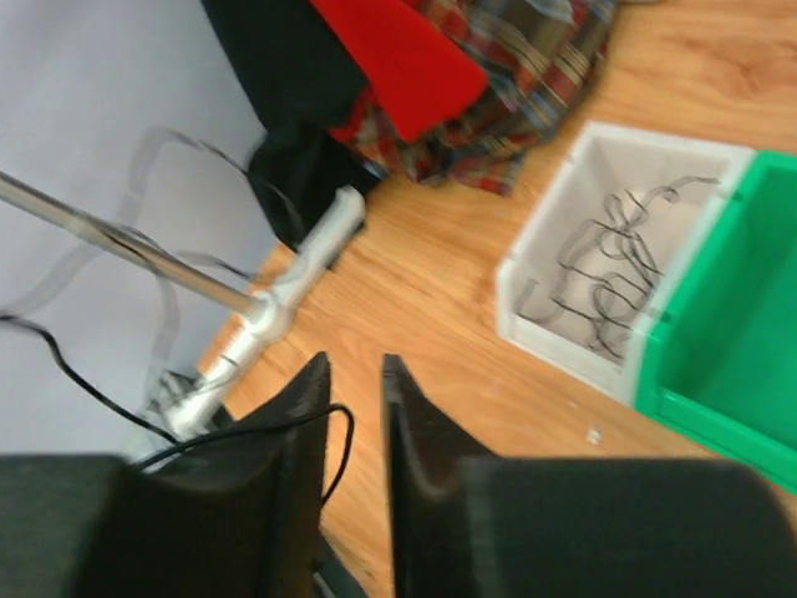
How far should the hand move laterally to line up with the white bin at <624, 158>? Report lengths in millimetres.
Right by 196 millimeters

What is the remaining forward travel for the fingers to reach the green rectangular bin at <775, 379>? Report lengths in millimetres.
104 millimeters

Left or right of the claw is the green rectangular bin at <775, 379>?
Right

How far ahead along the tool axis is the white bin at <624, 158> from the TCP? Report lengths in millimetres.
269 millimeters

